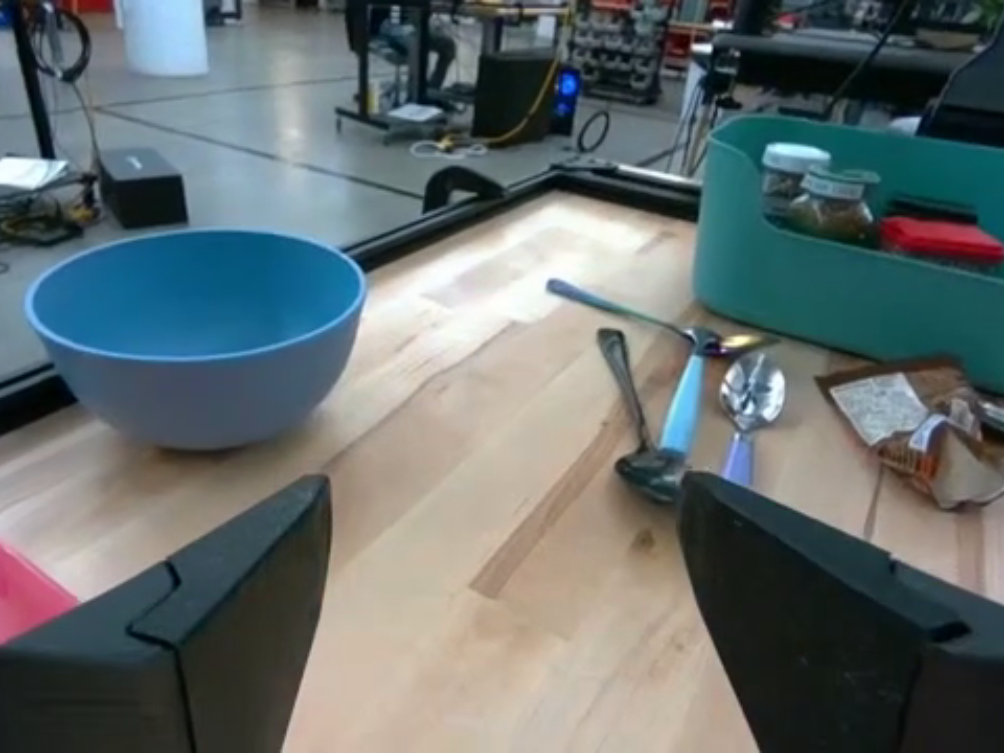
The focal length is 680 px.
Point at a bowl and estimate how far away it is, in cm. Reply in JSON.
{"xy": [193, 321], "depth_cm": 37.9}
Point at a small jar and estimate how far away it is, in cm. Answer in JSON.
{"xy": [829, 216], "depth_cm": 44.1}
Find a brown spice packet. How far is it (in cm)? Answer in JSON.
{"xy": [908, 400], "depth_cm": 37.5}
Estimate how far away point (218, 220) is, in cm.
310.8
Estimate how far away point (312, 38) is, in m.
6.862
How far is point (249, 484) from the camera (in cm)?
30.6
